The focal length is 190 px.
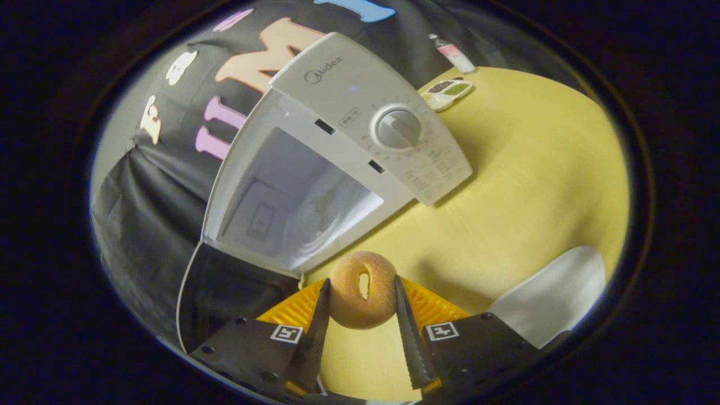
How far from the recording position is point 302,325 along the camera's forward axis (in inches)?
2.92

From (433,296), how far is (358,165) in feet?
0.580

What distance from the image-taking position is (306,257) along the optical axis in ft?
1.070

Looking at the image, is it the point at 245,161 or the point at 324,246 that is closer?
the point at 245,161

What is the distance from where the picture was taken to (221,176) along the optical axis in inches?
7.12

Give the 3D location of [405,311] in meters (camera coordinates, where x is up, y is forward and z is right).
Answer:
(-0.073, 0.090, 0.027)

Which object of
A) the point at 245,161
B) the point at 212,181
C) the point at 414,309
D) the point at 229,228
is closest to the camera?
the point at 414,309

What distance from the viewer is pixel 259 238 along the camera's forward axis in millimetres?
312

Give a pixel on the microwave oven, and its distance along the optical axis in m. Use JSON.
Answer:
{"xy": [337, 152], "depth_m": 0.198}

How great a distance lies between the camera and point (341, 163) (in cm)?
21.2

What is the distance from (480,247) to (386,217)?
14.6 centimetres

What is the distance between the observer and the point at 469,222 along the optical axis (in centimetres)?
18.5

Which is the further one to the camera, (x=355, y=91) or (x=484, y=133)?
(x=484, y=133)

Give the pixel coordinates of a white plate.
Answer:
(553, 293)

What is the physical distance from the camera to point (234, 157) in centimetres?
16.9

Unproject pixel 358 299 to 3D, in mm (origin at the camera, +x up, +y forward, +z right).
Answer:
(-77, 115, -3)

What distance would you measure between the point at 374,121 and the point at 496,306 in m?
0.225

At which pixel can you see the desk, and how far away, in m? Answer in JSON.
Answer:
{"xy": [506, 185], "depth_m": 0.167}

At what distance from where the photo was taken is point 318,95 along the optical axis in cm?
11.9

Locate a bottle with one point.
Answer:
(453,53)

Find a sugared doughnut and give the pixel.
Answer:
(363, 290)

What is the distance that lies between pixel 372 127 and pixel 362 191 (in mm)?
162
